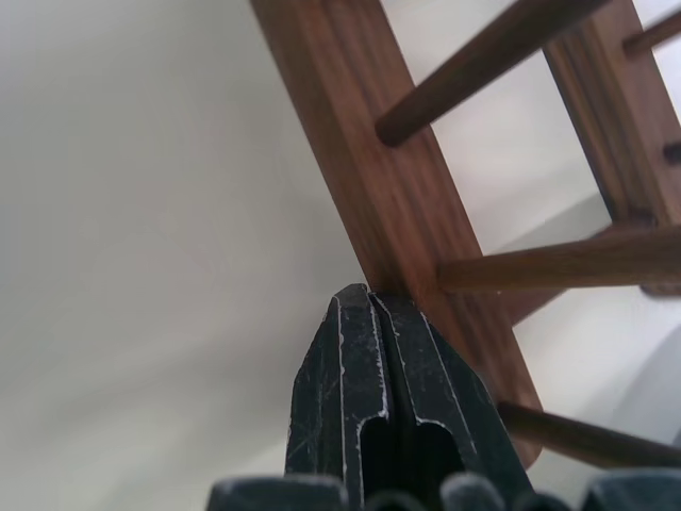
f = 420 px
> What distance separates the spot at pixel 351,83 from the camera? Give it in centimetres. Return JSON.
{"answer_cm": 9.6}
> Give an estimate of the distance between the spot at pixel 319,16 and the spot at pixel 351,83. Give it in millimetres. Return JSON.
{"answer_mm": 17}
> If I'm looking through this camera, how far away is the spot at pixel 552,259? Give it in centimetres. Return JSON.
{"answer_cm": 7.6}
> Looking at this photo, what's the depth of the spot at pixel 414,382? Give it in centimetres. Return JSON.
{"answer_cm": 6.3}
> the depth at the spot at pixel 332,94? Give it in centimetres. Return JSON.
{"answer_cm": 9.5}
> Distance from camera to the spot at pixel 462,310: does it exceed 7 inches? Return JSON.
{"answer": false}
